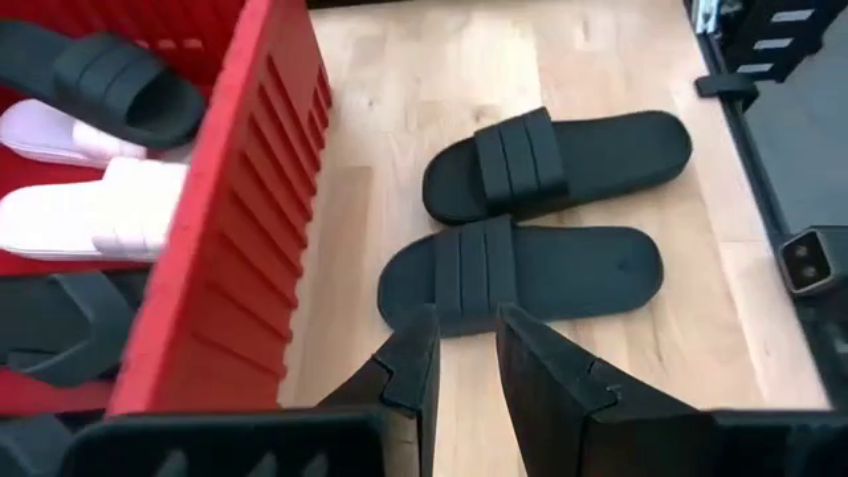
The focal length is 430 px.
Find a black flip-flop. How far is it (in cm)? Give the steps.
Pixel: (566, 272)
Edge pixels: (378, 291), (658, 250)
Apparent span = √((658 − 378)² + (291 − 250)²) = 283 px
Physical span ≈ 24.4 cm
Depth = focal length × physical span ÷ apparent span = 430 × 24.4 ÷ 283 = 37.1 cm
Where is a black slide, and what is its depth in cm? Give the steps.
Pixel: (537, 166)
Edge pixels: (423, 190), (683, 125)
Apparent span = √((683 − 423)² + (190 − 125)²) = 268 px
Physical span ≈ 26.0 cm
Depth = focal length × physical span ÷ apparent span = 430 × 26.0 ÷ 268 = 41.7 cm
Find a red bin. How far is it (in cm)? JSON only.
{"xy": [210, 338], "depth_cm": 24.2}
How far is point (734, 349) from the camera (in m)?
0.35
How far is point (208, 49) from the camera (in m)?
0.50
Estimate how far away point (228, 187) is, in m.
0.24
